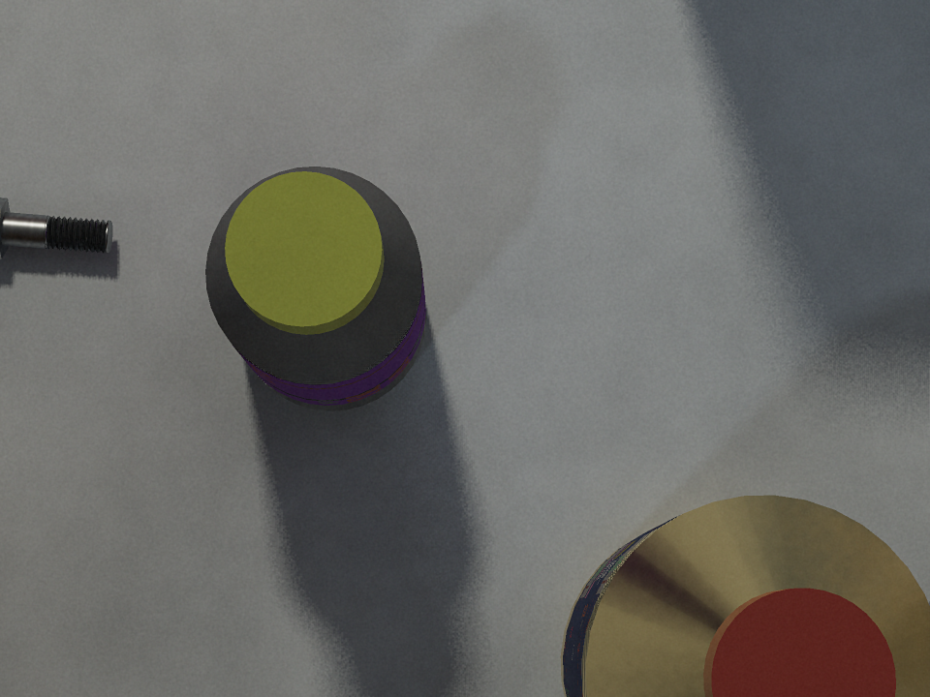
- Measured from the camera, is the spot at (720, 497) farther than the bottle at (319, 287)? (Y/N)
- Y
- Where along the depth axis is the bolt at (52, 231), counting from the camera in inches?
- 22.0 in or so.
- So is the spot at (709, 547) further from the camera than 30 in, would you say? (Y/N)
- N
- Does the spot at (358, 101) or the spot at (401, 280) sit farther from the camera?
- The farther one is the spot at (358, 101).
